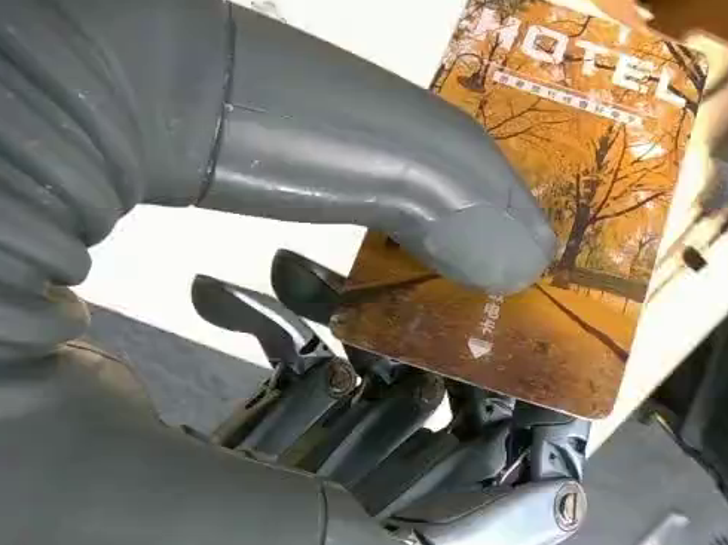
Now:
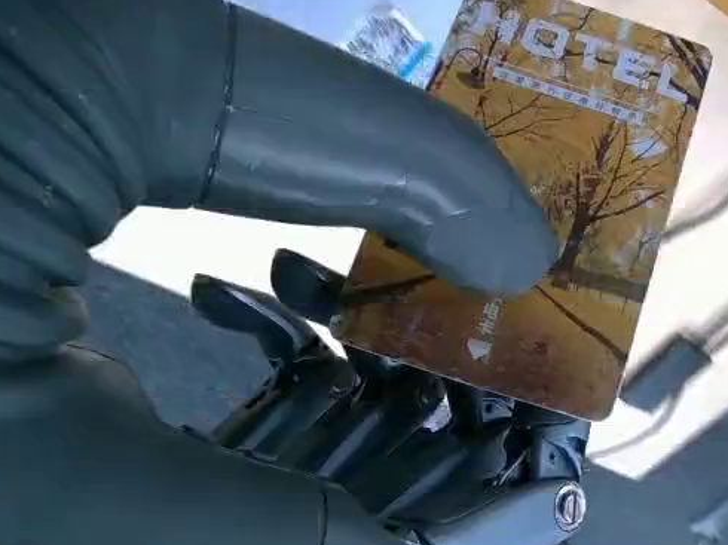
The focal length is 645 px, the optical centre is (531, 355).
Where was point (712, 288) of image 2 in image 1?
hidden
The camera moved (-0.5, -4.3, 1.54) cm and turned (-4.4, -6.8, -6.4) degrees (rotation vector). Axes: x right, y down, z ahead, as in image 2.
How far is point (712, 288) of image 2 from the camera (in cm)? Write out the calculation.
Match in image 1: hidden, so can't triangulate
Depth ≈ 46.7 cm
